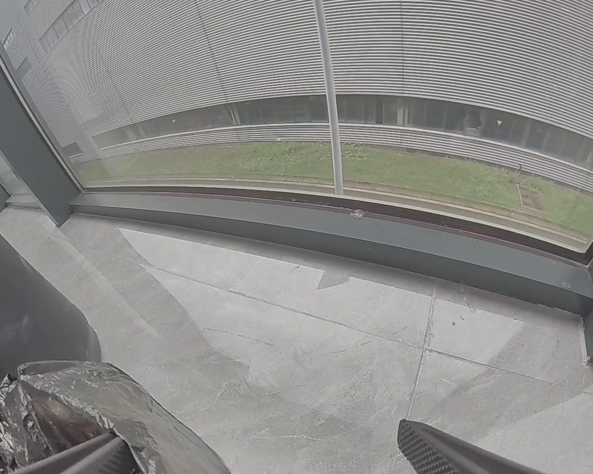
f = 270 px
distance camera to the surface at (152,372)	33.0 cm
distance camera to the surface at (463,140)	34.5 cm
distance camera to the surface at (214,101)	46.6 cm
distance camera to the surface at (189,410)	28.2 cm
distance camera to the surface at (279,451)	23.7 cm
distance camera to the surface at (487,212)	38.3 cm
